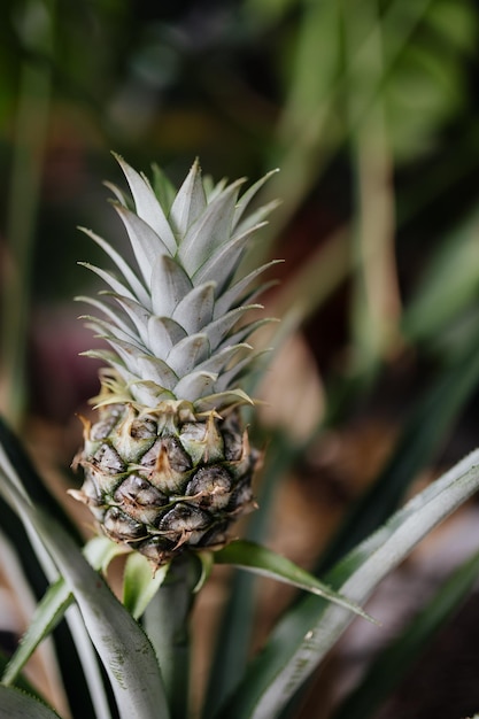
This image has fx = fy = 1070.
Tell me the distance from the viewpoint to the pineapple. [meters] About 0.512 metres from the camera.
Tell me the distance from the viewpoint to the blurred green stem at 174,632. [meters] About 0.547 metres from the camera.
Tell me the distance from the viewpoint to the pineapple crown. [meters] About 0.502 metres from the camera.
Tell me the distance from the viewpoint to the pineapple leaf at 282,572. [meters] About 0.502 metres from the camera.
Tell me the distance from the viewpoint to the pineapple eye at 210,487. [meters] About 0.493 metres from the camera.
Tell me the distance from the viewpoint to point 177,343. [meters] About 0.503 metres from the camera.
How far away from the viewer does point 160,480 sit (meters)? Point 160,480 sits about 0.490 metres away.
